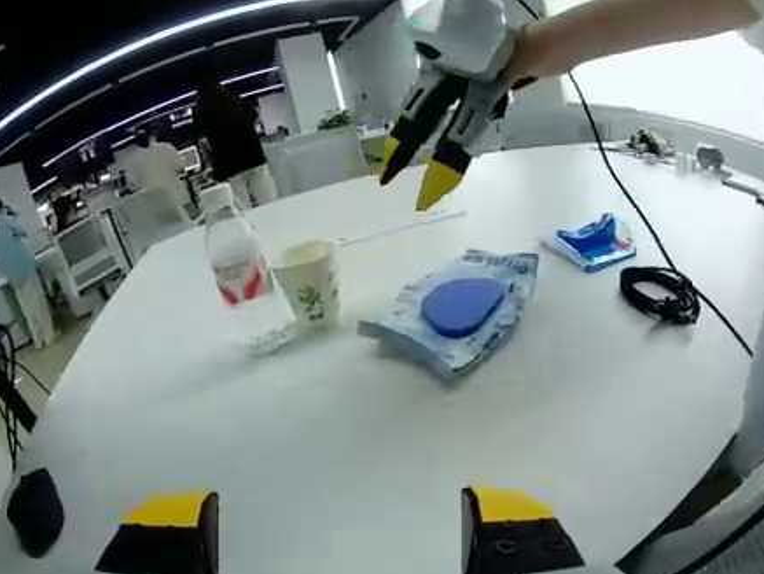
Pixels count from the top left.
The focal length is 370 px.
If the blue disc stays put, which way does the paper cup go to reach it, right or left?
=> Right
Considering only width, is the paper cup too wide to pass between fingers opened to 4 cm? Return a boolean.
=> True
